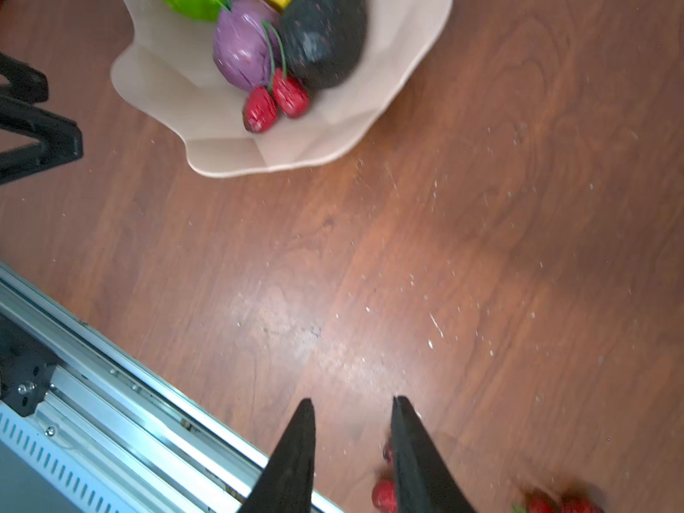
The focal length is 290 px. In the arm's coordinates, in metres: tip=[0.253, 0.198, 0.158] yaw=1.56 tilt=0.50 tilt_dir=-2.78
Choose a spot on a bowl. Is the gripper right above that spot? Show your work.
Bowl: pixel (166, 77)
Where the gripper would land: (387, 312)
Gap right in the picture ≈ -0.176 m
Gap up in the picture ≈ 0.182 m
Picture right, in the arm's axes = (cos(yaw), sin(yaw)) = (cos(1.56), sin(1.56)) = (0.011, 1.000)
Picture up, in the arm's axes = (-sin(yaw), cos(yaw)) = (-1.000, 0.011)
Move = gap right × picture right + gap up × picture up = -0.176 × (0.011, 1.000) + 0.182 × (-1.000, 0.011) = (-0.184, -0.174) m
Goal = tip + move = (0.253, 0.198) + (-0.184, -0.174) = (0.069, 0.024) m
Length of the move = √((-0.184)² + (-0.174)²) = 0.253 m
Lined up (within 0.02 m)? 0.253 ≥ 0.02, so no
